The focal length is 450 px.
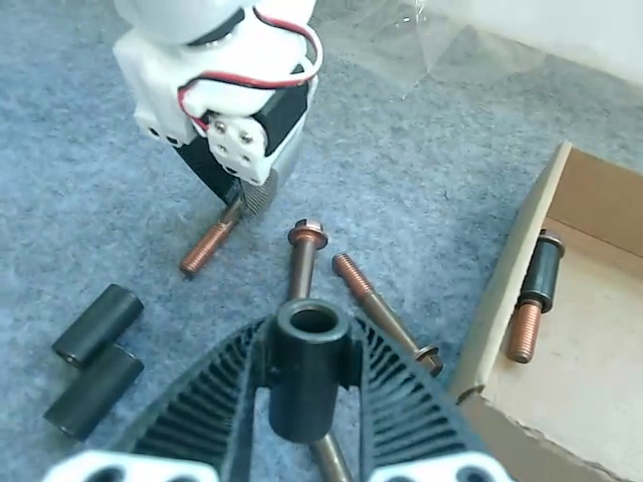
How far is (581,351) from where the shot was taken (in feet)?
0.716

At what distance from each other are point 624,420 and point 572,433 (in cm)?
2.7

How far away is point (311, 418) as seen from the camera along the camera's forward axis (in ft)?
0.395

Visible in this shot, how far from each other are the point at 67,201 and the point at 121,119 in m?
0.071

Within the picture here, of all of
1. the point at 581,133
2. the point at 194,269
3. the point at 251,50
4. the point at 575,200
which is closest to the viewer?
the point at 251,50

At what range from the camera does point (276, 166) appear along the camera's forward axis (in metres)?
0.186

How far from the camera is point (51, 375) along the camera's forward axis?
187 millimetres

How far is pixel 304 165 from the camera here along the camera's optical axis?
0.922ft

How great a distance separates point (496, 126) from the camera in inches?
12.86

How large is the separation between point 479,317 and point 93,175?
8.65 inches

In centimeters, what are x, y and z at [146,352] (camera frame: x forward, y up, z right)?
(19.8, -4.9, -8.2)

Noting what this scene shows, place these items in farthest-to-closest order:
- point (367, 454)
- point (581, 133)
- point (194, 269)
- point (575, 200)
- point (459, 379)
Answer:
point (581, 133), point (575, 200), point (194, 269), point (459, 379), point (367, 454)

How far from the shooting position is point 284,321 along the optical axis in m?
0.114

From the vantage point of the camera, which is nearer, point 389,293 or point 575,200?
point 389,293

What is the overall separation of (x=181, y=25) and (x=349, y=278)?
13.2 cm

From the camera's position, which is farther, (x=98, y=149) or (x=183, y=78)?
(x=98, y=149)

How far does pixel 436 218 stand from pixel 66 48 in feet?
0.960

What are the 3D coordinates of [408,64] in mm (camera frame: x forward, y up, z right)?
(364, 142, 60)

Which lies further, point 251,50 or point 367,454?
point 251,50

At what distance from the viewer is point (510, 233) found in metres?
0.257

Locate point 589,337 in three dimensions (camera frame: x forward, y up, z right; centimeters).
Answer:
(22.3, -4.7, 12.5)

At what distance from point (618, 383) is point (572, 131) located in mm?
195

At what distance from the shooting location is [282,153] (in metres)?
0.184
